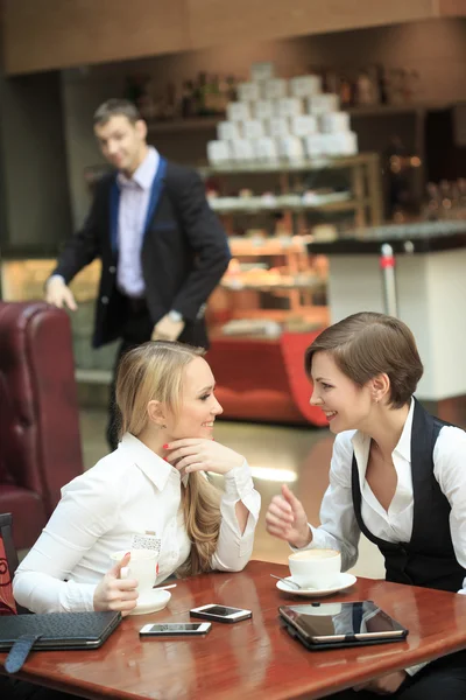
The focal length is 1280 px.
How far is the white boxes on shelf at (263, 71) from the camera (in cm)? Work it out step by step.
Edges: (250, 72), (274, 72)
Physical span: about 17.8 cm
Span in pixels = 274 - 250 = 24 px
Depth = focal length * physical span / span in pixels = 1280 * 17.8 / 24 = 949.3 cm
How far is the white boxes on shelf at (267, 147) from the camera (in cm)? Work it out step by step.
Edges: (265, 136), (265, 162)
Physical span: about 18.0 cm
Span in pixels = 162 - 136 = 26 px
Depth = focal length * physical span / span in pixels = 1280 * 18.0 / 26 = 886.2 cm
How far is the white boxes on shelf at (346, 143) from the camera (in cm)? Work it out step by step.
Edges: (334, 143), (357, 143)
Physical span: about 16.0 cm
Span in pixels = 357 - 334 = 23 px
Depth = focal length * physical span / span in pixels = 1280 * 16.0 / 23 = 890.4 cm
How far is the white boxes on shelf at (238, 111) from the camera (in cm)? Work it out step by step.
Edges: (226, 111), (250, 111)
Physical span: about 17.5 cm
Span in pixels = 250 - 226 = 24 px
Depth = focal length * physical span / span in pixels = 1280 * 17.5 / 24 = 933.3 cm
